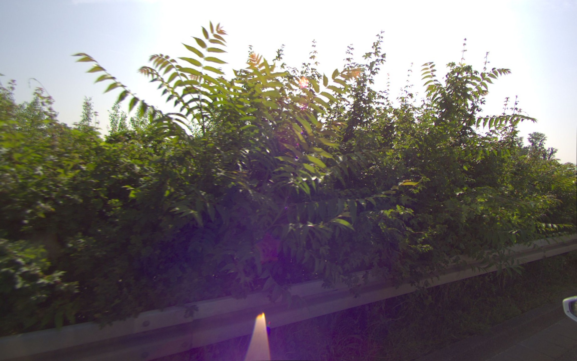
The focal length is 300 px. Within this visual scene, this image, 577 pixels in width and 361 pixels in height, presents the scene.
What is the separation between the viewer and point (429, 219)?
9.08ft

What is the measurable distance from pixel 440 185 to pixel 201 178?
2.10 meters

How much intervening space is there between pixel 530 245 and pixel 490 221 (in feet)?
6.07

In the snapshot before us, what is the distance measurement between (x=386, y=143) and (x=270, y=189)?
1612 mm

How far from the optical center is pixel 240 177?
2110 mm

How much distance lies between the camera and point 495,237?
99.6 inches

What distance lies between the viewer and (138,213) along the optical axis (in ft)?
6.19

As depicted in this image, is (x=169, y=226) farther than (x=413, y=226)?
No

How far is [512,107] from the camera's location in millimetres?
3675

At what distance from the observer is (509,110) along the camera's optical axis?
370 cm

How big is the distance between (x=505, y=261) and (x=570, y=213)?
11.4ft

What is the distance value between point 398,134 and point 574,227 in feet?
12.1

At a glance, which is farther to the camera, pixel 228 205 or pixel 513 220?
pixel 513 220

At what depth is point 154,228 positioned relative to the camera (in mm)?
1818

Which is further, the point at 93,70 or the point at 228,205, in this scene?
the point at 228,205

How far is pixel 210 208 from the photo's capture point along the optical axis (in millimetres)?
1747

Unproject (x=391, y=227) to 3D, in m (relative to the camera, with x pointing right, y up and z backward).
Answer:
(0.75, -0.32, -2.20)

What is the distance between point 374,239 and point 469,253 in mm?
1130

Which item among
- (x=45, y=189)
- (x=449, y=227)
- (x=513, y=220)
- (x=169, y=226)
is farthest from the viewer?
(x=449, y=227)

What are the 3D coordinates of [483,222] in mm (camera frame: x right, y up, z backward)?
(1818, -362, -2797)

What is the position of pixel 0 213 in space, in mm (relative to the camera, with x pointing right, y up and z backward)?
(-1334, -136, -1362)

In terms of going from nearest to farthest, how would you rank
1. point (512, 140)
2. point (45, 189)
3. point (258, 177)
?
1. point (45, 189)
2. point (258, 177)
3. point (512, 140)

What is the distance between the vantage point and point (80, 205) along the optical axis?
162 centimetres
